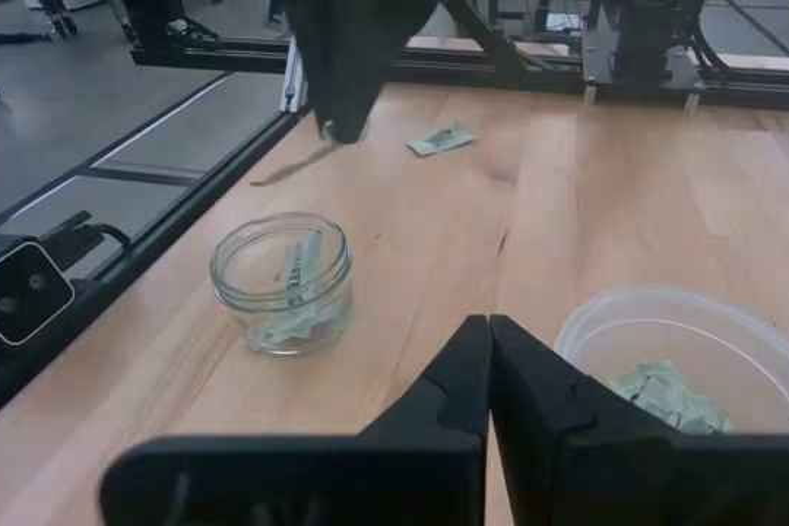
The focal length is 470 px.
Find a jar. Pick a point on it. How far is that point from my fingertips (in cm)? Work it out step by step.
Where the fingertips would meet: at (494, 346), depth ≈ 10.9 cm
Jar: at (281, 260), depth ≈ 27.3 cm
Ahead = object depth − fingertip depth = 27.3 − 10.9 = 16.4 cm
Right of the fingertips ≈ -10.7 cm
Down from the fingertips ≈ -2.1 cm
Straight-line distance = √(ahead² + right² + down²) = √(16.4² + (-10.7)² + (-2.1)²) = 19.7 cm
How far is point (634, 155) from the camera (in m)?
0.425
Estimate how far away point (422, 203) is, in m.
0.368
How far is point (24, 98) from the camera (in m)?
2.525
